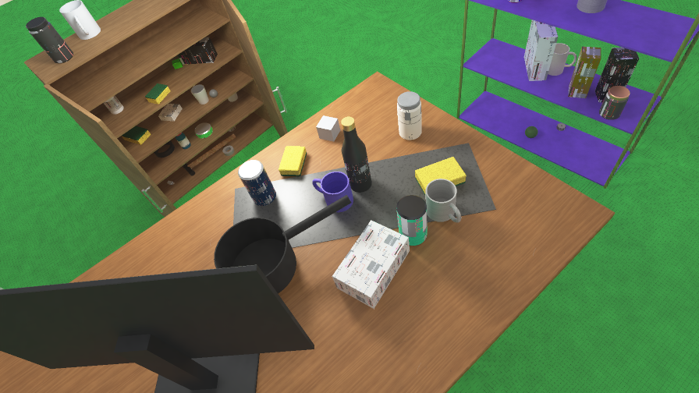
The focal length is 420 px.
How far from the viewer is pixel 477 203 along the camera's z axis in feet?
3.430

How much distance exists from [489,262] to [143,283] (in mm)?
715

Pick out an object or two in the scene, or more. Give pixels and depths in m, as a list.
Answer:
- block (328, 128): 1.215 m
- can (257, 182): 1.061 m
- pot (267, 245): 1.062 m
- mug (334, 186): 1.115 m

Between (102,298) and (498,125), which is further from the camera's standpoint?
(498,125)

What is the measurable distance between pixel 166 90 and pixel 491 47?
1.481m

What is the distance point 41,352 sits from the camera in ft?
2.410

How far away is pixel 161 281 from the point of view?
0.522 m

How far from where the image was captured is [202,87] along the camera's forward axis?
2.010m

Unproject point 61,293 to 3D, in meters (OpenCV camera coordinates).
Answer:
(-0.370, 0.125, 0.543)

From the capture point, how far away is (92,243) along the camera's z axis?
2051 mm

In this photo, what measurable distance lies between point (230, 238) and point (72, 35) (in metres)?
1.234

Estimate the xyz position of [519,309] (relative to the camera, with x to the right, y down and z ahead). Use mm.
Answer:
(354, 237, 881)

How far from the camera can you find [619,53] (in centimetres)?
151.9

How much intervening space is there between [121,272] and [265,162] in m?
0.476

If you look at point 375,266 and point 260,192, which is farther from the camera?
point 260,192

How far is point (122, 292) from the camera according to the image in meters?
0.546

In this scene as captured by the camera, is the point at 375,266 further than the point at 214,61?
No

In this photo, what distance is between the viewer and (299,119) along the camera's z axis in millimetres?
2349
